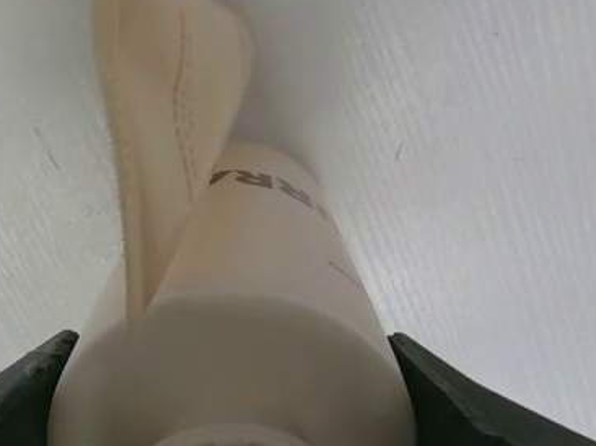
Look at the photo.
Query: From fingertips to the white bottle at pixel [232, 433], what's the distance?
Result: 0.058 m
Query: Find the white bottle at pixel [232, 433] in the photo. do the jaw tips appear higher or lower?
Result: higher
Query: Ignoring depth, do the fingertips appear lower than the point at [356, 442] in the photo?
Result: no
